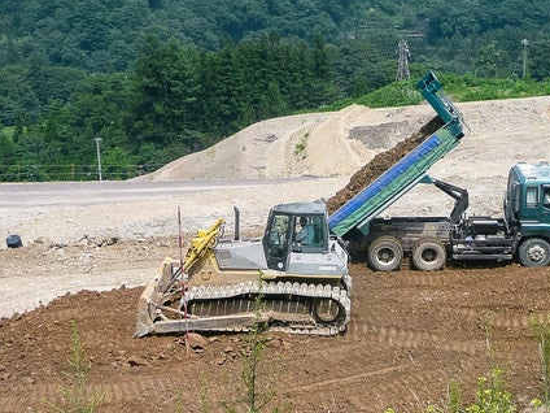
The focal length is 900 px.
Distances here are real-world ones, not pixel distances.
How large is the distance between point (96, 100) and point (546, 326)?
5439 centimetres

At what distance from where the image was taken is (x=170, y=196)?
29413 mm

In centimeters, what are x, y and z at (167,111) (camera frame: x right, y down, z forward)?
(-680, -606, 5798)

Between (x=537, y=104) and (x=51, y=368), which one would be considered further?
(x=537, y=104)

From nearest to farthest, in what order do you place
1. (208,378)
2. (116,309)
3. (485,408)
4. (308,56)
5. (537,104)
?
(485,408) < (208,378) < (116,309) < (537,104) < (308,56)

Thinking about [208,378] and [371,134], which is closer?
[208,378]

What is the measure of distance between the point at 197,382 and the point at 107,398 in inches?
56.2

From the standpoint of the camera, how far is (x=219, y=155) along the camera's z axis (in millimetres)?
45852

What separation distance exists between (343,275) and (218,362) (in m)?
2.59

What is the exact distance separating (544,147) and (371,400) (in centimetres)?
2515

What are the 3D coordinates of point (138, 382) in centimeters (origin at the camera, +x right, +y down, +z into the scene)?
(-201, 259, 1317)

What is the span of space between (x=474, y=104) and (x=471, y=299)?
2841cm

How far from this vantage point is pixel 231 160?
44.6m

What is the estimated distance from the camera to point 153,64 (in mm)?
56901

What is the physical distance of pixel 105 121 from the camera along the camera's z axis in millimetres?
61157

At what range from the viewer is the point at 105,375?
13483mm

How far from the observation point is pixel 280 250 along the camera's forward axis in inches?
598

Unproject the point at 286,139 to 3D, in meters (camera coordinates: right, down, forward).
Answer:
(0.57, -3.33, 45.10)

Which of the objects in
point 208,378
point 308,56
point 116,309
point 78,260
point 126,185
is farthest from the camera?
point 308,56

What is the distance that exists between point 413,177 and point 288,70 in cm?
4582

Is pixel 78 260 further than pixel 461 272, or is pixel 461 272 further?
pixel 78 260

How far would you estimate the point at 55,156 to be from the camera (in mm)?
59966

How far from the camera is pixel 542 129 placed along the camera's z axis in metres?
37.5
